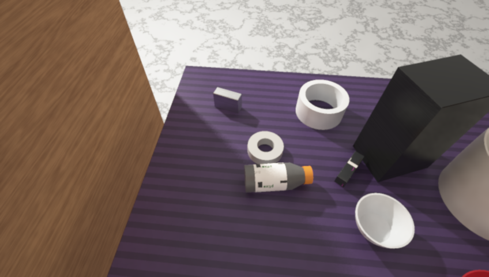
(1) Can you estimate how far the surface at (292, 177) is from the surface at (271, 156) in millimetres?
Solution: 66
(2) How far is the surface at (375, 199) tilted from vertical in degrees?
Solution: 21
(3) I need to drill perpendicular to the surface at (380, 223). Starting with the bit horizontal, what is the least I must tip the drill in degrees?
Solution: 90
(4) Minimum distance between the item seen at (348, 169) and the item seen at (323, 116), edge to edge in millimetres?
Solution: 74
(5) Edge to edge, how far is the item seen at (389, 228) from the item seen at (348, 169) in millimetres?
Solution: 40
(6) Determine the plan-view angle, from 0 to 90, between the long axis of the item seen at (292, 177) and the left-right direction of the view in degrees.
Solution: 4
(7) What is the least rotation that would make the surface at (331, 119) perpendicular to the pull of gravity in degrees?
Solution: 90
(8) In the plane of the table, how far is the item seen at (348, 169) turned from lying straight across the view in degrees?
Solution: 49
